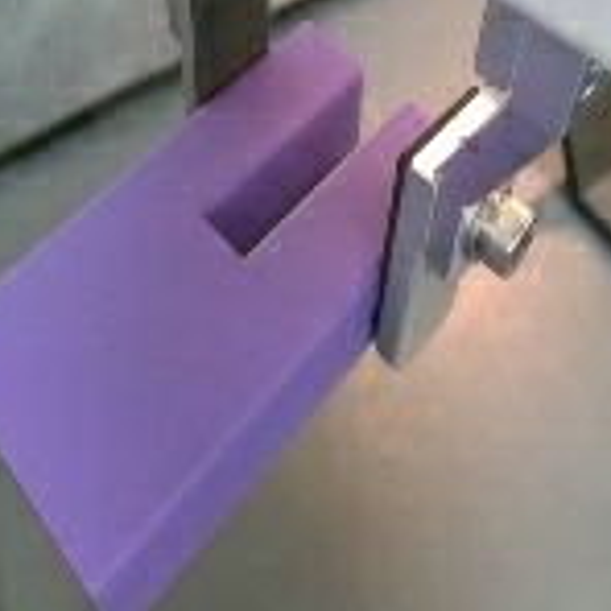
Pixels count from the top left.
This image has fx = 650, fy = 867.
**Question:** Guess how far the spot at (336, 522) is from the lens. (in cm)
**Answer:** 20.7

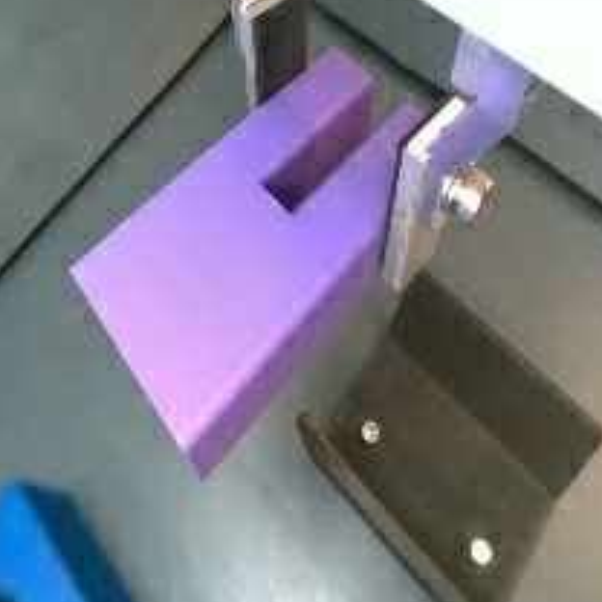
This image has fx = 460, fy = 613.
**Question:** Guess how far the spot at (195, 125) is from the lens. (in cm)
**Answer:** 37.6

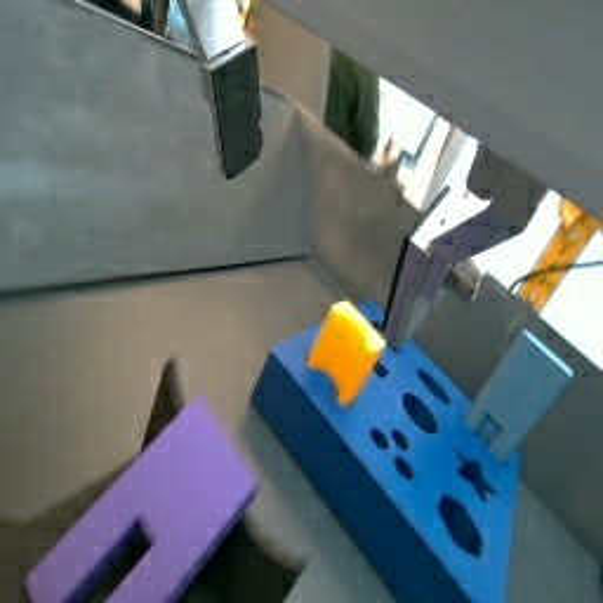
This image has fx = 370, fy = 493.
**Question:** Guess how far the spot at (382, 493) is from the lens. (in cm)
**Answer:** 28.5

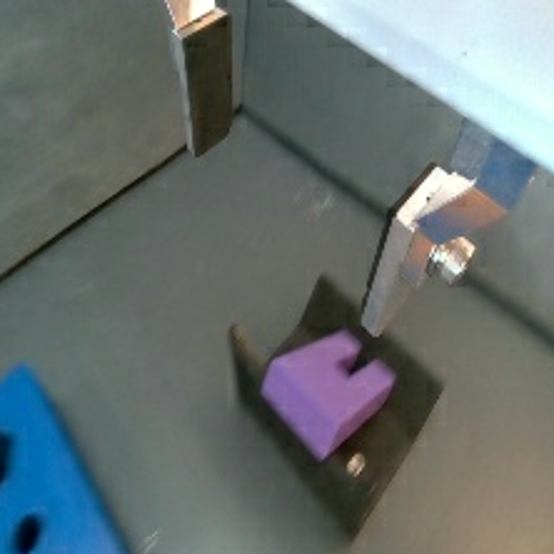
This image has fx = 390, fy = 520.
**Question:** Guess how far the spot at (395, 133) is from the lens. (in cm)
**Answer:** 42.9

